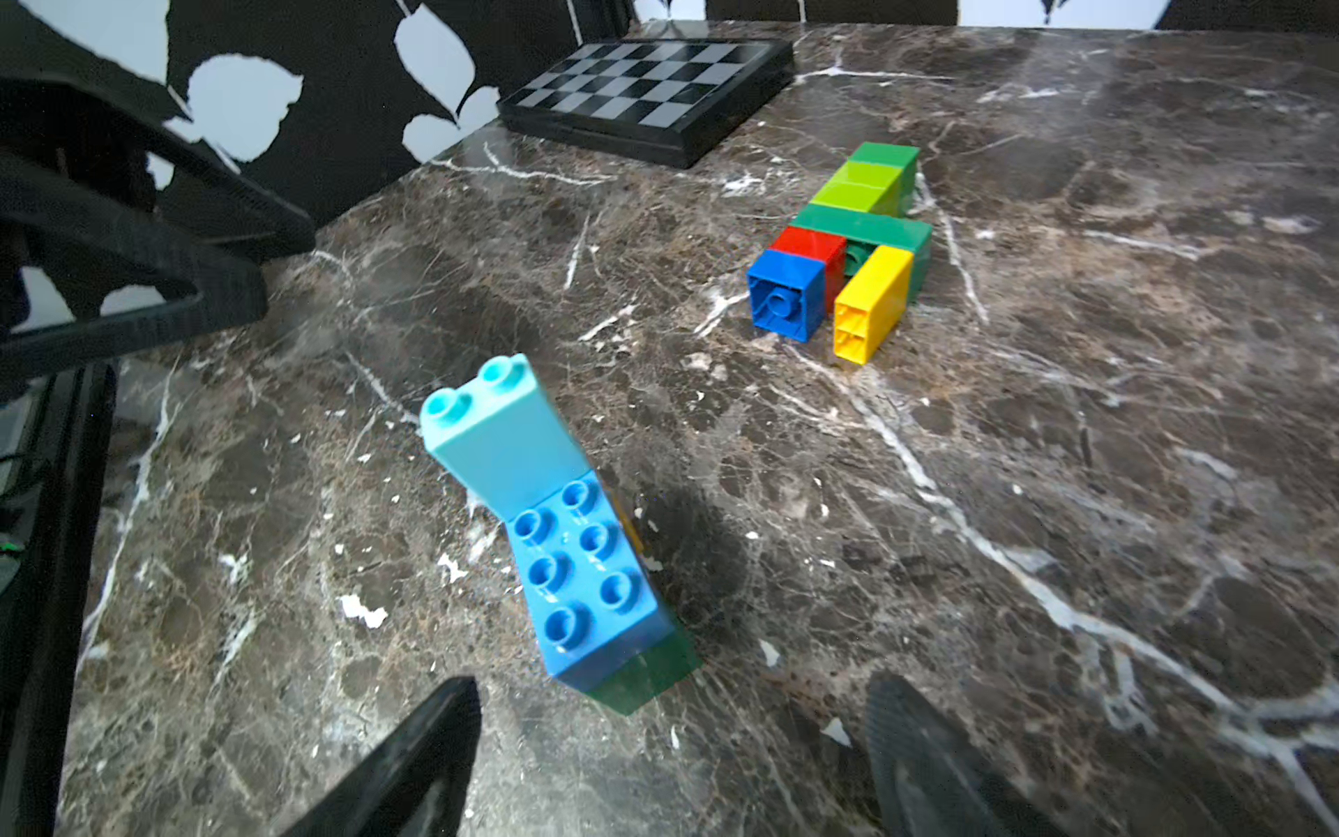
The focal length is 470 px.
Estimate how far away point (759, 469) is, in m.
0.203
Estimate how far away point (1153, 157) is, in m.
0.245
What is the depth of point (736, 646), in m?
0.165
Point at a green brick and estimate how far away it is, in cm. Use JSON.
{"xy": [667, 664], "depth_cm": 14.8}
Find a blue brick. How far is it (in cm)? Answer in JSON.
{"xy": [495, 431], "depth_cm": 12.3}
